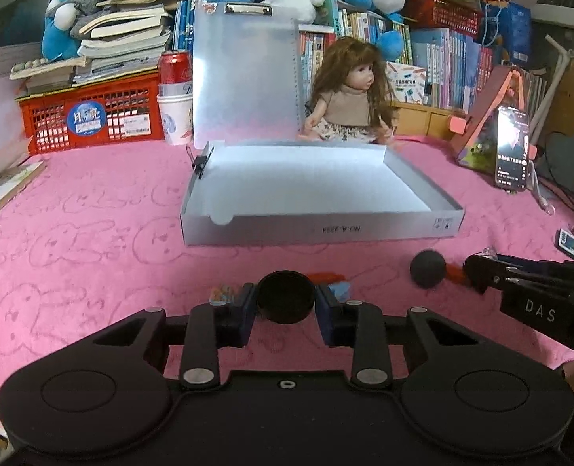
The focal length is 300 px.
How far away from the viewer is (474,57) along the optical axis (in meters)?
0.610

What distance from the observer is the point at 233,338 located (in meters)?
0.097

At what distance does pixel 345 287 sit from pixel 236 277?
90 mm

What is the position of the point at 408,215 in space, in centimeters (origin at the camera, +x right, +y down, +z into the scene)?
(12.3, -1.7, 28.1)

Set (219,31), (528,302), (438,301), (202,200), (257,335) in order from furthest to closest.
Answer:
1. (219,31)
2. (202,200)
3. (438,301)
4. (257,335)
5. (528,302)

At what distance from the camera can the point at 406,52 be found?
62.2 cm

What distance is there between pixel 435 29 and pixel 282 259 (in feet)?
2.484

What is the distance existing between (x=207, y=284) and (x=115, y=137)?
1.657 ft

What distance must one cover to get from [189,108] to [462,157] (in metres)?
0.565

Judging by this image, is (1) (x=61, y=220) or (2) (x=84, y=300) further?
(1) (x=61, y=220)

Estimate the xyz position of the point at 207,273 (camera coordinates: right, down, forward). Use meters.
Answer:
(-0.067, 0.035, 0.244)

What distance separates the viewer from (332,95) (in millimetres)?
550

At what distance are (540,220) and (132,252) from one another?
60.7 centimetres

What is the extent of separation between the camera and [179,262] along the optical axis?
0.825ft

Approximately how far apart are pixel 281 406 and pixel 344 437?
0.015 meters

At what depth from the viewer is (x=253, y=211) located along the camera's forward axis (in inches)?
12.89

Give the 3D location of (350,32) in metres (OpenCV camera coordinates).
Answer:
(0.156, -0.486, 0.586)

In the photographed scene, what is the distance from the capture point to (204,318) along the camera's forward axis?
89 mm

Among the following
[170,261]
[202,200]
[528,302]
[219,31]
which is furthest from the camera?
[219,31]

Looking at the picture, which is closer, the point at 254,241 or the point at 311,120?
the point at 254,241

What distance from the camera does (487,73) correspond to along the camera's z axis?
2.069 feet

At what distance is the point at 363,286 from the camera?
0.242 m

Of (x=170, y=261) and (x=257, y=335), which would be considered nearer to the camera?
(x=257, y=335)
